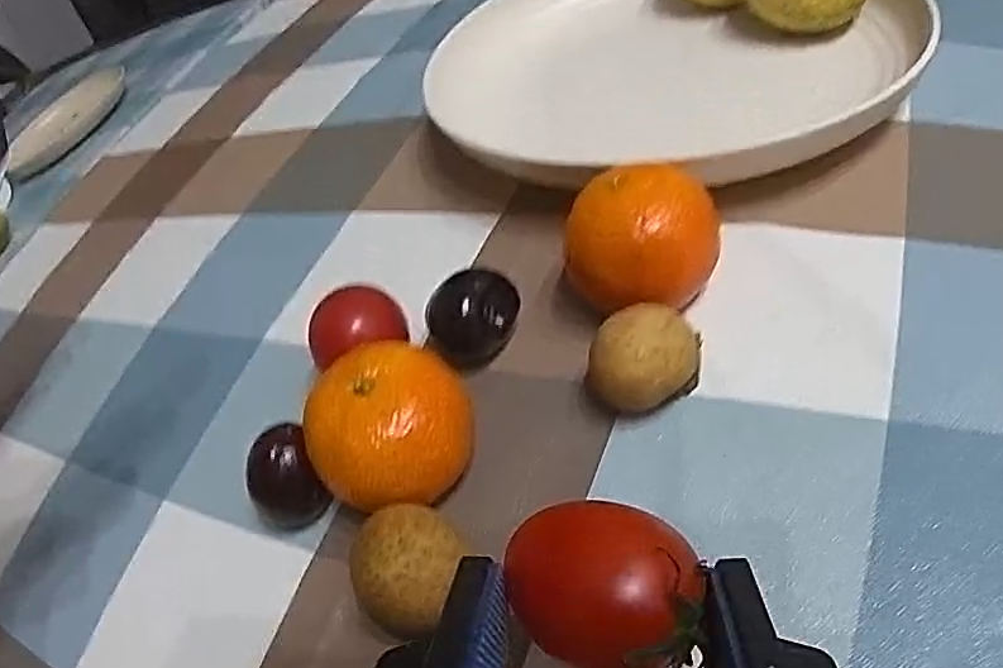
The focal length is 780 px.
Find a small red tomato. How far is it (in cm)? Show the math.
Location: (354, 327)
Opposite edges: (308, 337), (399, 305)
Span in pixels = sqrt((399 - 308)^2 + (337 - 305)^2) = 96 px
Physical span ≈ 3.0 cm
Distance from the camera = focal length * physical span / span in pixels = 780 * 3.0 / 96 = 24.4 cm
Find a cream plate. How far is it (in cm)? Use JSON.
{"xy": [566, 117], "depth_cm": 31.8}
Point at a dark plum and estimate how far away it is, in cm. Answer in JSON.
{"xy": [283, 473], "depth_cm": 20.5}
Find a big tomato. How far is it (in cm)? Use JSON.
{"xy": [603, 588], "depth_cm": 11.9}
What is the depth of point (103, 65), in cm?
105.2
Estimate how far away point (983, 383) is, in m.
0.198
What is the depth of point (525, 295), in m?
0.257
